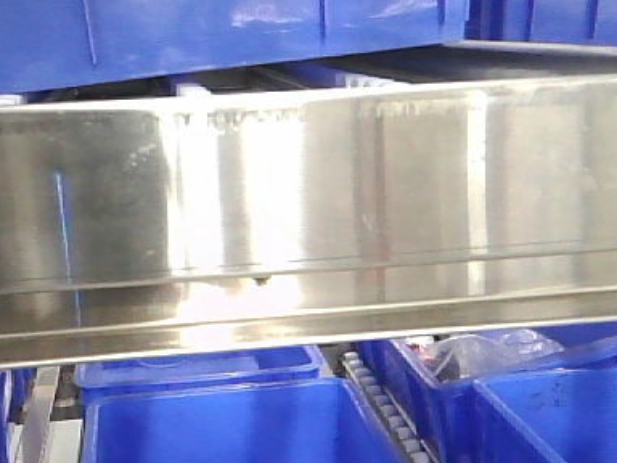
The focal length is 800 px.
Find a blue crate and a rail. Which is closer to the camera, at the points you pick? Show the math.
Blue crate: pixel (235, 455), depth ~ 97.2 cm
Rail: pixel (222, 216), depth ~ 29.6 cm
Comparison: 29.6 < 97.2
Closer to the camera: rail
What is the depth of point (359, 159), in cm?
29.4
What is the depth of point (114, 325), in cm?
31.0
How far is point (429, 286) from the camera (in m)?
0.318
